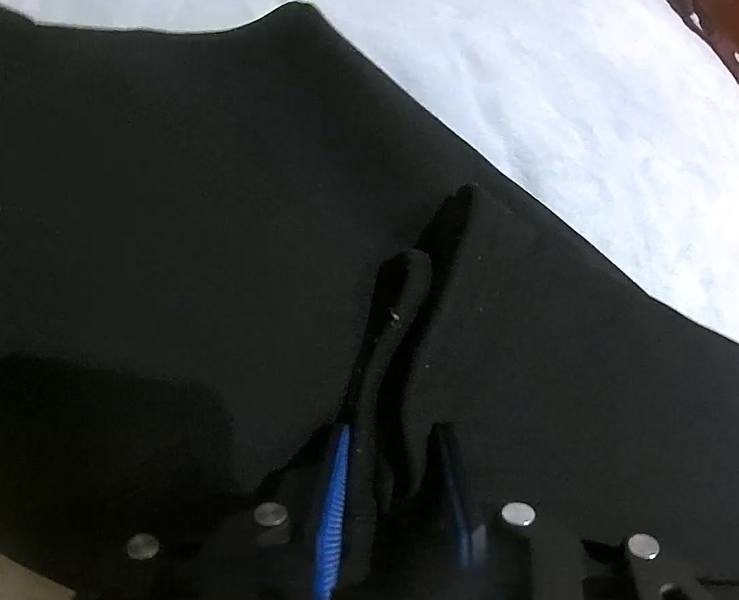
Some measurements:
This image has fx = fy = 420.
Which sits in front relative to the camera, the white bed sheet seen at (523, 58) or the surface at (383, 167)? The surface at (383, 167)
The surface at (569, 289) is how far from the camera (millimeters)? ~163 mm
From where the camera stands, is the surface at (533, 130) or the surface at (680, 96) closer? The surface at (533, 130)
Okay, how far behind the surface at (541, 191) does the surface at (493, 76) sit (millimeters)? ~39 mm
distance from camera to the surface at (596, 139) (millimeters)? ~265 mm
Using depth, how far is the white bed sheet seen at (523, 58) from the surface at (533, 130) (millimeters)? ~103 mm
